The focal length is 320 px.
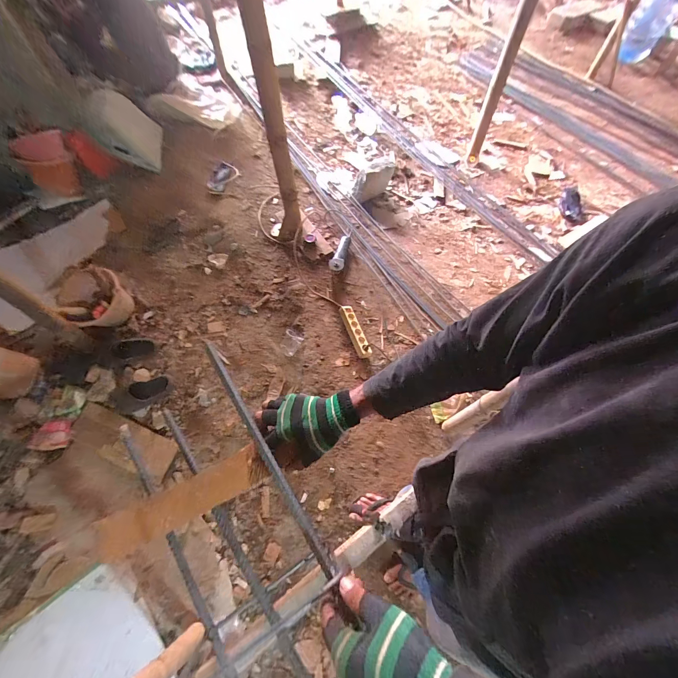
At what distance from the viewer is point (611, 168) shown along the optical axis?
1.954 meters

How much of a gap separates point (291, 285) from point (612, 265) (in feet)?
4.684

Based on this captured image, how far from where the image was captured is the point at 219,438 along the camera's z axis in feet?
4.286

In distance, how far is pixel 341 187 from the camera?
184.3cm

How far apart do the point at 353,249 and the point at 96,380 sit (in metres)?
1.336

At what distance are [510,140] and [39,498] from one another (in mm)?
3192

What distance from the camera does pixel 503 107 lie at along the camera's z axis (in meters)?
2.101

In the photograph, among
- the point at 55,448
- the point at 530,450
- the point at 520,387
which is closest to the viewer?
the point at 530,450

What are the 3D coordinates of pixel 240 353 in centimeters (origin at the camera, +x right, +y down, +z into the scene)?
(-45.5, 6.6, 145.9)

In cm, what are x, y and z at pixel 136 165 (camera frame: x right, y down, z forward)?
(-108.6, -93.1, 169.2)

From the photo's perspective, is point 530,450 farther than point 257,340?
No

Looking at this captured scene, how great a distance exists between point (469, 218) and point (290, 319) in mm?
1196

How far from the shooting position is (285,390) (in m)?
1.382

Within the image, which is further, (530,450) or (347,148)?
(347,148)

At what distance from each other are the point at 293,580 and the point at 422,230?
172.7cm

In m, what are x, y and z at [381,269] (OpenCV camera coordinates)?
(0.219, -0.359, 1.616)

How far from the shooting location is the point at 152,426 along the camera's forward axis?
1330 millimetres

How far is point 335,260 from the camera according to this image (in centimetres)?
155.9

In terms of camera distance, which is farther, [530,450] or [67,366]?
[67,366]

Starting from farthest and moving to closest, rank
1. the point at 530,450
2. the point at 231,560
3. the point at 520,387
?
the point at 231,560, the point at 520,387, the point at 530,450

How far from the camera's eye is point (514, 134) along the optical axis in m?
2.152

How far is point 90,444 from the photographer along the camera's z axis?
1.323m

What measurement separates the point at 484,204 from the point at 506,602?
2.015 m
